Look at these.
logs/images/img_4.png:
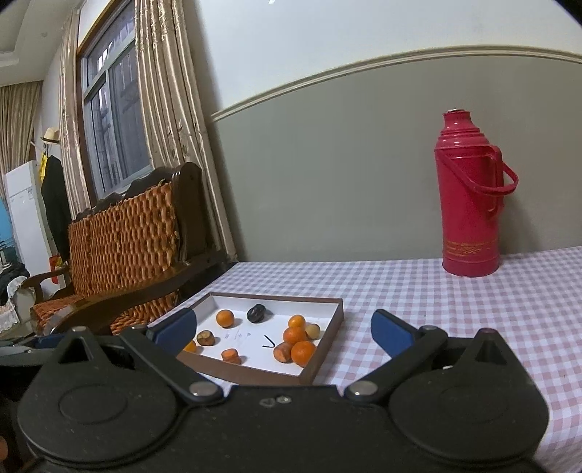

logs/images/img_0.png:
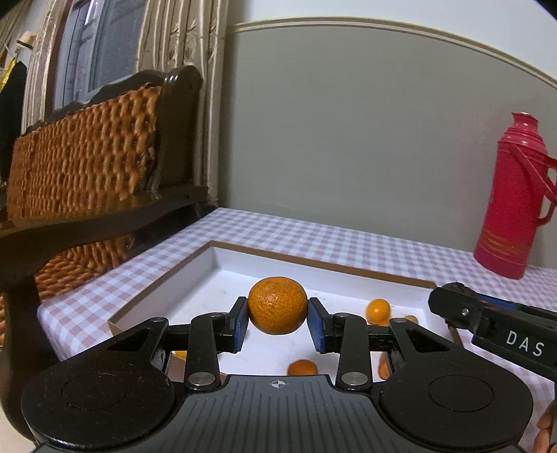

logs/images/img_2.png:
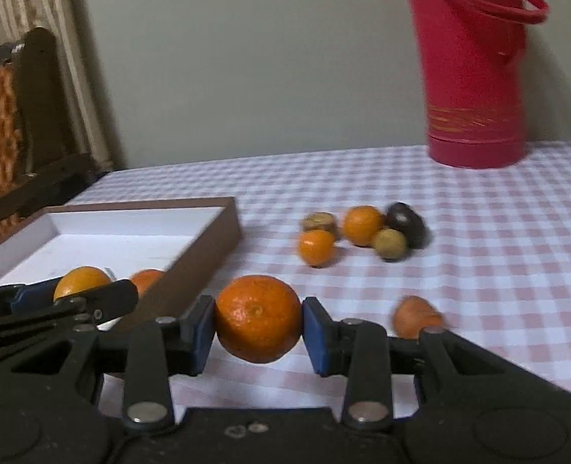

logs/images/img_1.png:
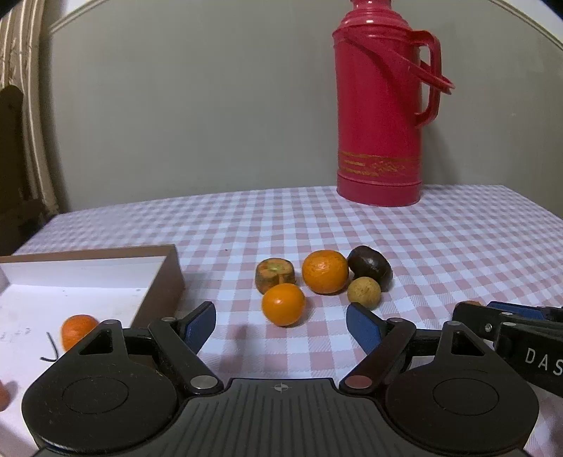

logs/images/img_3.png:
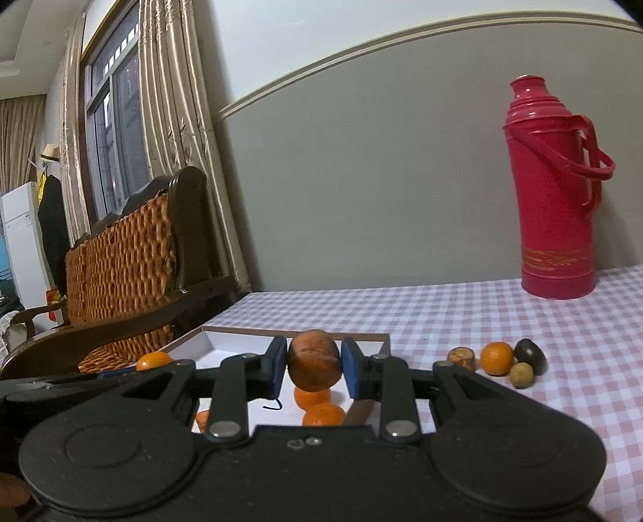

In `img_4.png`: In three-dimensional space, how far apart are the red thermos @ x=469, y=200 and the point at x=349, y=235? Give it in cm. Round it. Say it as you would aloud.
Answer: Thirty-eight centimetres
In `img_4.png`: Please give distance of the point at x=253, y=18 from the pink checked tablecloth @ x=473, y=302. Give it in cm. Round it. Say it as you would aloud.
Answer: One hundred six centimetres
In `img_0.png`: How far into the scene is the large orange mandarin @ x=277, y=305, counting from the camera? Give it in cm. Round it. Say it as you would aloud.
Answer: Fourteen centimetres
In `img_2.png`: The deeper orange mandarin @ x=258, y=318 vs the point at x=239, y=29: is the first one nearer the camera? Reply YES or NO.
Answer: YES
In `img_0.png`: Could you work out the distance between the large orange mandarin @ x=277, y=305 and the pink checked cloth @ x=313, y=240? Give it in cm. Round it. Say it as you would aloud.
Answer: Thirty-nine centimetres
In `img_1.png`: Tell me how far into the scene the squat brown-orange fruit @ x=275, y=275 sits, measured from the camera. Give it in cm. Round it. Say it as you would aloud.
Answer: Twenty-one centimetres
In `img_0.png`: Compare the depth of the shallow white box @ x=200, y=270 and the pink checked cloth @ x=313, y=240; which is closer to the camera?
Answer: The shallow white box
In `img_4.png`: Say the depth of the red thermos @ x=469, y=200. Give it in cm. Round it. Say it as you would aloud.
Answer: Forty-six centimetres
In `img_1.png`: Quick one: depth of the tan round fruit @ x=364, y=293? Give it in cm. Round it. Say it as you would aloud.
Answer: Eighteen centimetres
